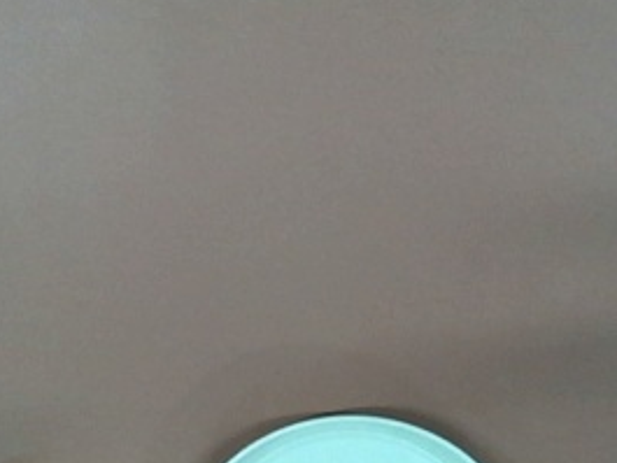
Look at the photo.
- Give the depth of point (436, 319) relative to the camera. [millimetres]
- Approx. 504 millimetres
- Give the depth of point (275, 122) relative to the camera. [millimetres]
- Approx. 487 millimetres
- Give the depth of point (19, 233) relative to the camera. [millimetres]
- Approx. 499 millimetres
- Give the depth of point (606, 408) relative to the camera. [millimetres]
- Approx. 511 millimetres
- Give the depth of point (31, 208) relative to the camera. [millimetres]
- Approx. 497 millimetres
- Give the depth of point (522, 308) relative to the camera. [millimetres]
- Approx. 503 millimetres
